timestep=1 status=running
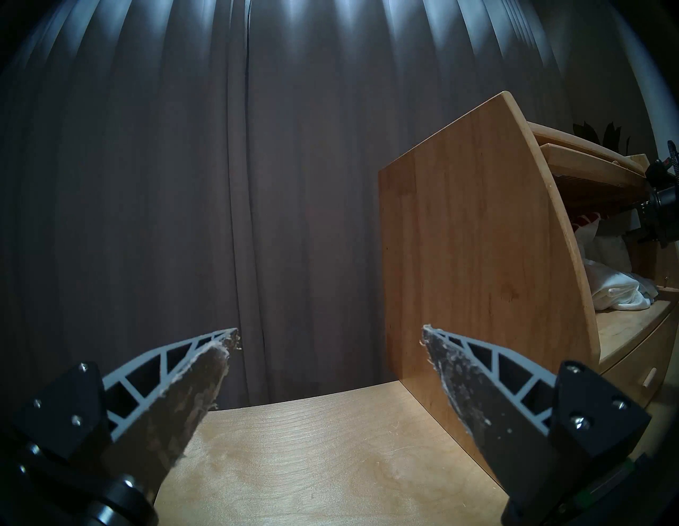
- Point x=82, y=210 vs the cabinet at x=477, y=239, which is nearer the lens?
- the cabinet at x=477, y=239
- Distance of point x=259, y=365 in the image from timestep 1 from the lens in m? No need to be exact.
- around 0.95 meters
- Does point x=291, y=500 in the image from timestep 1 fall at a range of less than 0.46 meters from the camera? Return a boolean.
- true
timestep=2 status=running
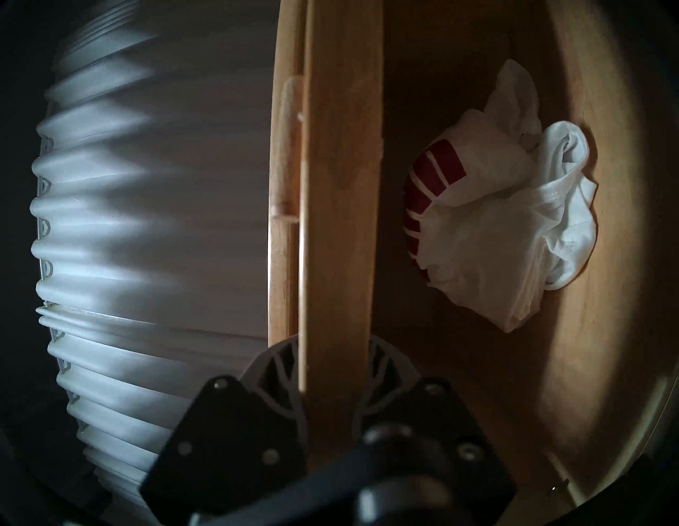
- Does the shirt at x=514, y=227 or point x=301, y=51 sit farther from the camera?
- the shirt at x=514, y=227
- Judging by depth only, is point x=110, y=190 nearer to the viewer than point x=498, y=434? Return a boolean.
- false
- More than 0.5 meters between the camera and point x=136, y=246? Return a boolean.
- true
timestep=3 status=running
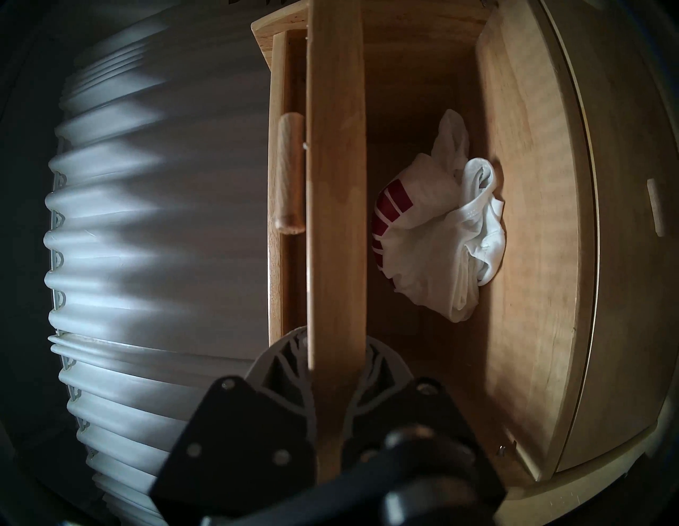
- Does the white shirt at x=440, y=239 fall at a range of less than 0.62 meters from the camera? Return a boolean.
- true
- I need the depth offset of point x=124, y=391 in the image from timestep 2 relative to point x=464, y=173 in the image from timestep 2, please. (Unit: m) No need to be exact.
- around 0.94 meters
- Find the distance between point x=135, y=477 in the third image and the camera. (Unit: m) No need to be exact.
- around 1.20 meters
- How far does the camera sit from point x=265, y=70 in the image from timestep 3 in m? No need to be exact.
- around 1.01 meters
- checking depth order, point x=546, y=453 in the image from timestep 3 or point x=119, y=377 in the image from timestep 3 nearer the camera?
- point x=546, y=453 in the image from timestep 3
